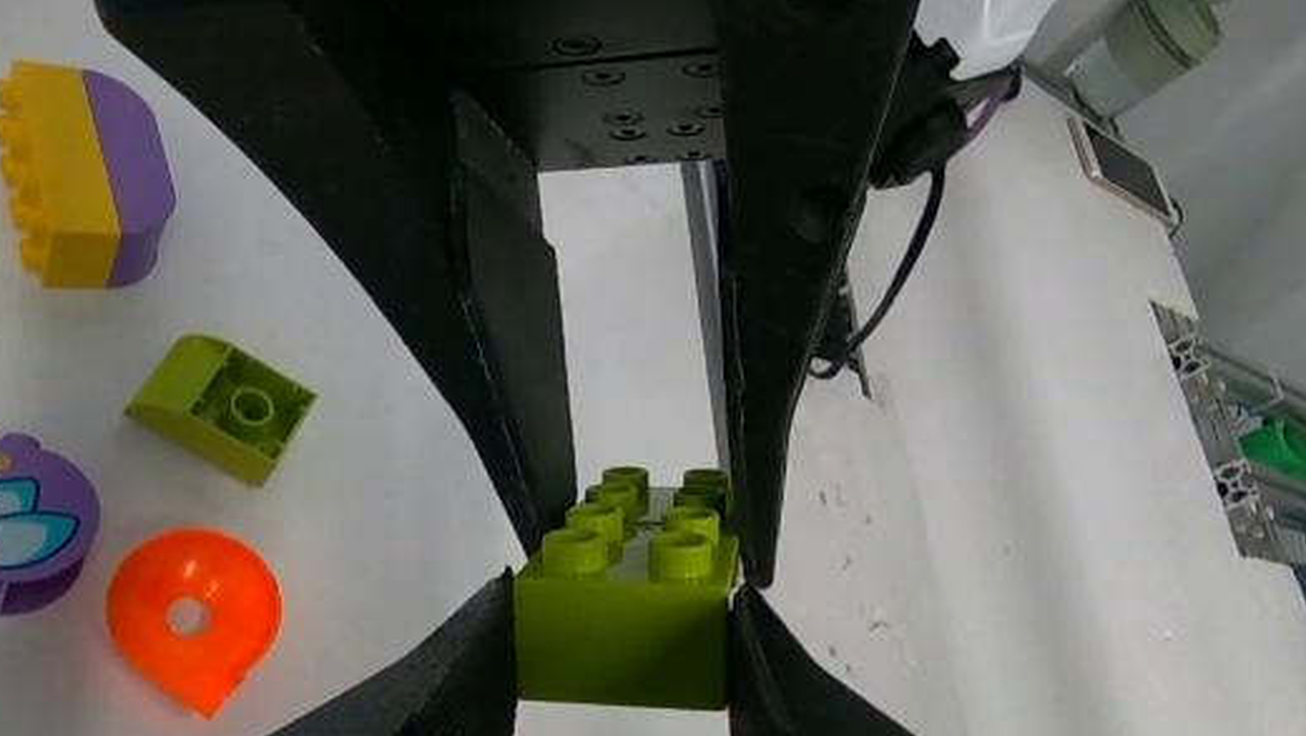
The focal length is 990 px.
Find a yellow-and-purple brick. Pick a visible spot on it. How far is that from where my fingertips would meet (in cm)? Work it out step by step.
Where the fingertips would meet: pixel (622, 603), depth ≈ 14.9 cm
Yellow-and-purple brick: pixel (76, 134), depth ≈ 30.4 cm
Ahead = object depth − fingertip depth = 30.4 − 14.9 = 15.5 cm
Right of the fingertips ≈ -17.7 cm
Down from the fingertips ≈ -12.8 cm
Distance = √(ahead² + right² + down²) = √(15.5² + (-17.7)² + (-12.8)²) = 26.8 cm
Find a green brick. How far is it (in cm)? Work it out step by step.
Position in the image: (606, 636)
Edges: (515, 582), (729, 593)
Size in the image = √((729 − 515)² + (593 − 582)²) = 214 px
Actual size ≈ 3.0 cm
Distance from the camera = focal length × actual size / size in the image = 990 × 3.0 / 214 = 13.9 cm
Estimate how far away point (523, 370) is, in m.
0.155
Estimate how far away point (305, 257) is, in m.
0.372
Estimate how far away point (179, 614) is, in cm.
29.3
